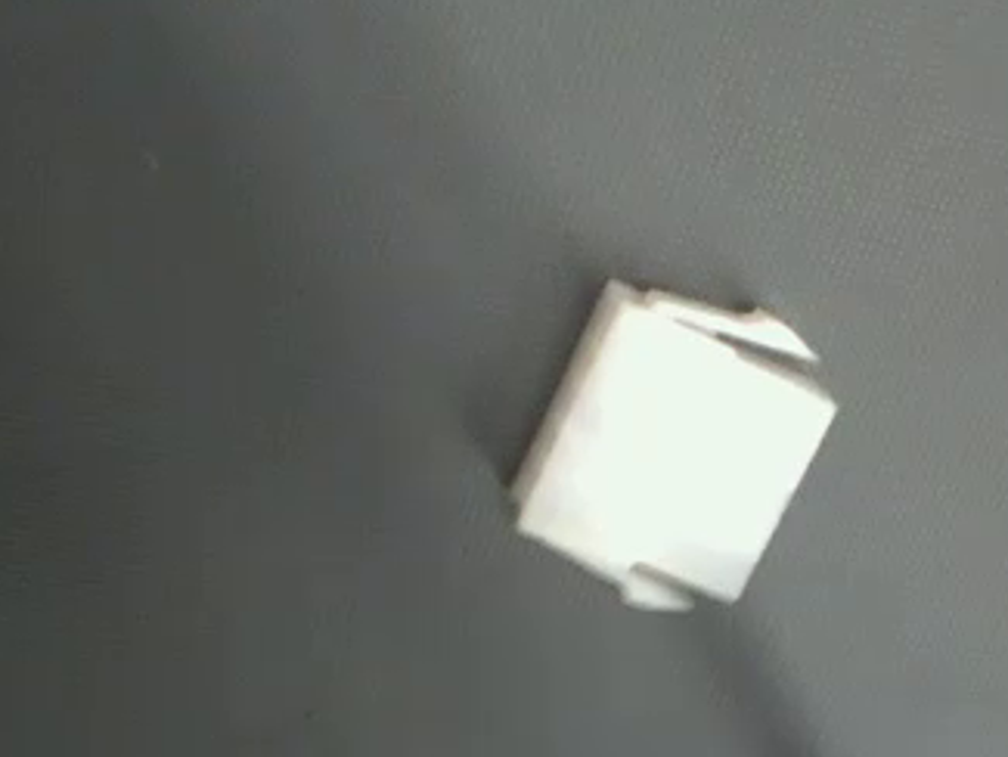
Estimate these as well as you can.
The white terminal at <686, 426> measures 1.0 inches across.
The white terminal at <686, 426> sits 7.1 inches from the camera.
